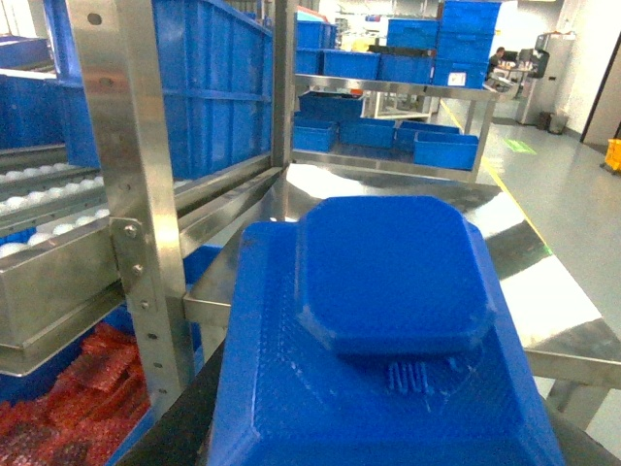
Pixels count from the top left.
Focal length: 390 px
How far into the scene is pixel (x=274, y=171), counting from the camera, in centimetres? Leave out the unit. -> 99.1
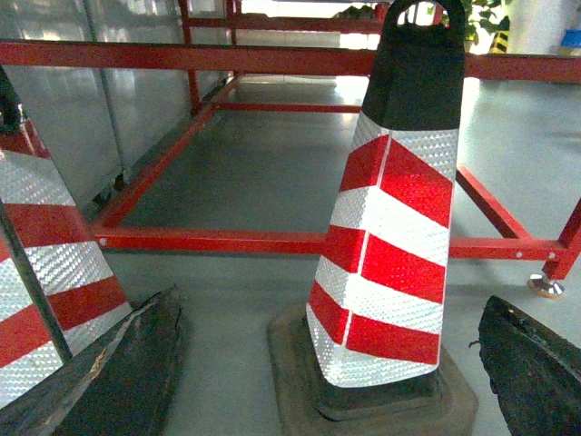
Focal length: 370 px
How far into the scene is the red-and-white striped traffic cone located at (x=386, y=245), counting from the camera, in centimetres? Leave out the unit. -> 50.0
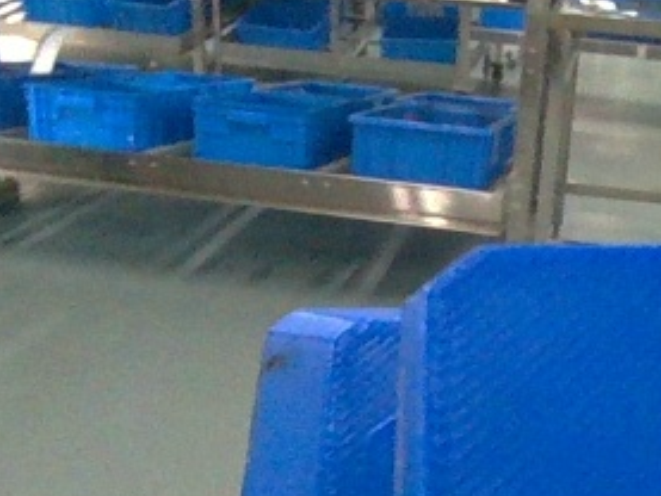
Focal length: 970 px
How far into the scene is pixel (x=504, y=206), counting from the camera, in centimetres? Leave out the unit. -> 238.1
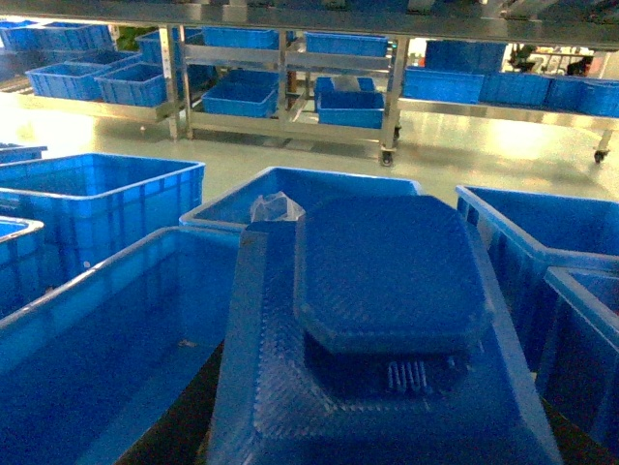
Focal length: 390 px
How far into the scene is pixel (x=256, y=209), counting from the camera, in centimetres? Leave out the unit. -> 73.3
